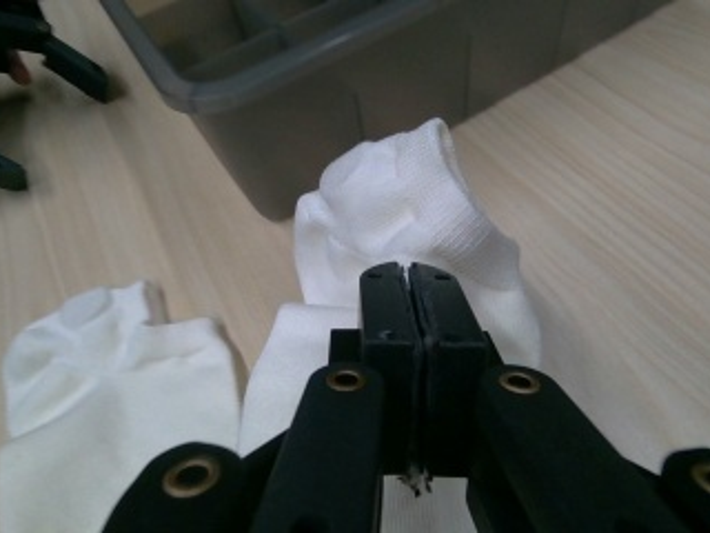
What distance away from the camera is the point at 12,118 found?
0.329 metres

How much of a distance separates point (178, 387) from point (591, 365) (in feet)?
0.506

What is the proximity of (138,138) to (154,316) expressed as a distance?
134 millimetres

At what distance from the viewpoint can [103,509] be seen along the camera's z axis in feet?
0.548

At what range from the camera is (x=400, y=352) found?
0.247ft

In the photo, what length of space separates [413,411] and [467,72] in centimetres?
18.7

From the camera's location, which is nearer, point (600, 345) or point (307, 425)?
point (307, 425)

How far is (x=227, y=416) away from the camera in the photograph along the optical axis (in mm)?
179

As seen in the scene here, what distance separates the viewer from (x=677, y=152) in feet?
0.709

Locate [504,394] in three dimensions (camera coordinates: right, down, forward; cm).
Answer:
(2.1, 1.8, 6.7)

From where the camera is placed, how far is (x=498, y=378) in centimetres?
7.1

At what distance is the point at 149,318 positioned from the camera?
20.3 cm

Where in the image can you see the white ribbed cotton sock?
(409,212)

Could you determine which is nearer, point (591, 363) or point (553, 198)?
point (591, 363)

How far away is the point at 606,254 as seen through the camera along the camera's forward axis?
0.193 m

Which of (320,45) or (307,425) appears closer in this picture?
(307,425)

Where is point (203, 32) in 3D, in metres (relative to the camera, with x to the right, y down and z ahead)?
(-0.094, -0.145, 0.298)

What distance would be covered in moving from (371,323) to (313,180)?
0.149m
